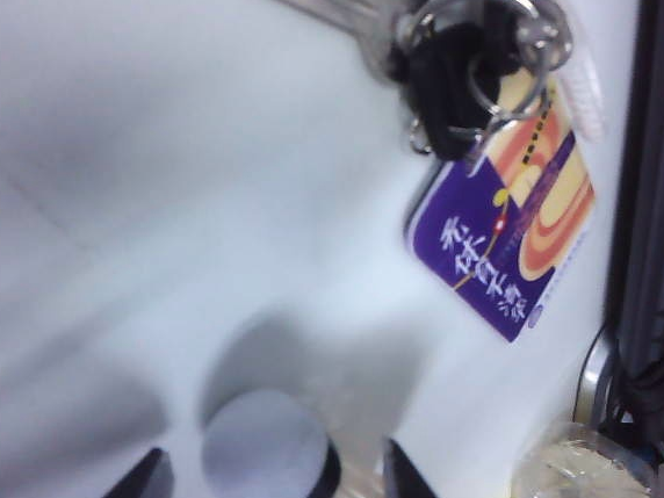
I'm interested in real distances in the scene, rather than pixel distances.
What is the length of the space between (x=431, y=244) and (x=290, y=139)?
5.7 centimetres

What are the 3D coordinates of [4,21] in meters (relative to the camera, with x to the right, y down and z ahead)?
(-0.042, -0.029, 0.068)

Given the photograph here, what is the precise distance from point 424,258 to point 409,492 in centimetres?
7.4

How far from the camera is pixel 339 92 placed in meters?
0.110

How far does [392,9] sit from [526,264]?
11.2cm

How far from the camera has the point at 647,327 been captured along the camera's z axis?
0.856ft

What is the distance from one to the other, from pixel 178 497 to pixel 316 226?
2.71 inches

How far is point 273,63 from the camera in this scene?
97mm

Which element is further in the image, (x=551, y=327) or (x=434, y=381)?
(x=551, y=327)

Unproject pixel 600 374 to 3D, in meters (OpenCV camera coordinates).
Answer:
(0.149, 0.069, 0.295)

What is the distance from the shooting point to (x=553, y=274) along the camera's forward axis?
0.210 meters

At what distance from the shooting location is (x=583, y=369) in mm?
299

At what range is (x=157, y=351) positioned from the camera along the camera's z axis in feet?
0.334

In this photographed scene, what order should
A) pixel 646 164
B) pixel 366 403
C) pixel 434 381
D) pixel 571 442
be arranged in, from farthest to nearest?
pixel 571 442 > pixel 646 164 > pixel 434 381 > pixel 366 403

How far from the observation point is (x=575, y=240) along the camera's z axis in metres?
0.212

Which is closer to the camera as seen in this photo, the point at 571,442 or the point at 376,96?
the point at 376,96

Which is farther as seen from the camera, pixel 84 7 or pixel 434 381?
pixel 434 381

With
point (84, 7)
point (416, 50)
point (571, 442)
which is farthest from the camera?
point (571, 442)

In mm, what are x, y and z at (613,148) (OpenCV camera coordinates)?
(114, -41, 215)

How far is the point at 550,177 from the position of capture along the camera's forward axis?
0.176m

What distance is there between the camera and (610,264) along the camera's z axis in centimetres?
26.7

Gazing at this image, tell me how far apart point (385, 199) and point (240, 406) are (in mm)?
60

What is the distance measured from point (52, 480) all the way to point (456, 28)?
12.0 centimetres
